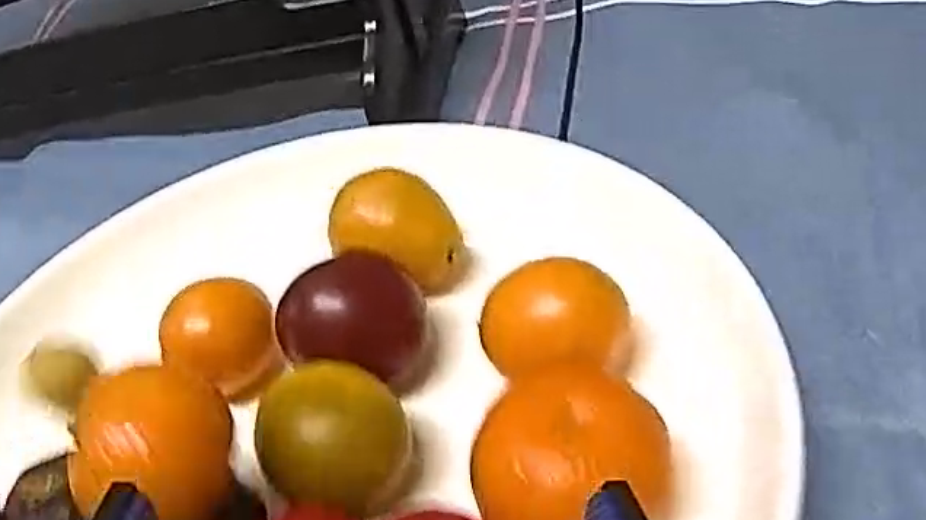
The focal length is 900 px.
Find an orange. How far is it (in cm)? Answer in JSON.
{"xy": [567, 434], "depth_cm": 18.2}
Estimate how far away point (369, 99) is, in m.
0.315
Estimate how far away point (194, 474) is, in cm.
19.0
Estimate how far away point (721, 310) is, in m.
0.211
